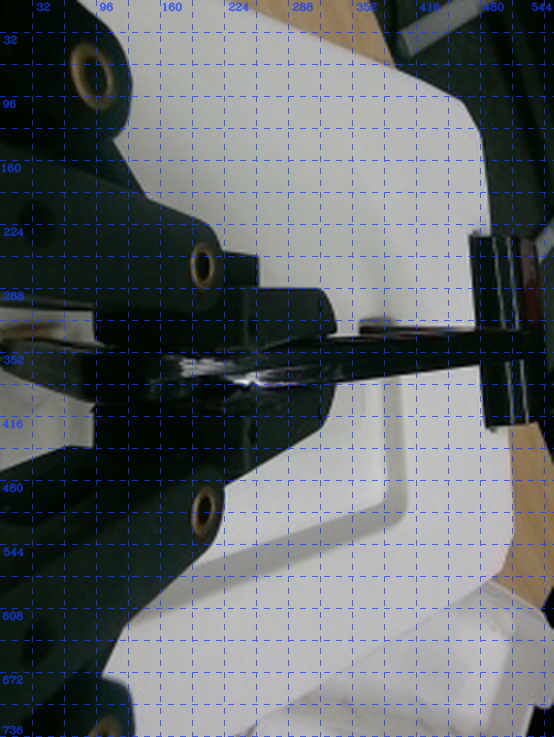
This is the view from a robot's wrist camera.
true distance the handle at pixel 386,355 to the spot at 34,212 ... 3 in
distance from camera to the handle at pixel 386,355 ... 5 in
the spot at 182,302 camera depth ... 3 in
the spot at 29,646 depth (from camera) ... 2 in
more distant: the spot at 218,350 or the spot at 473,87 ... the spot at 473,87
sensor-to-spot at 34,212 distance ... 2 in
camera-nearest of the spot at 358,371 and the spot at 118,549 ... the spot at 118,549
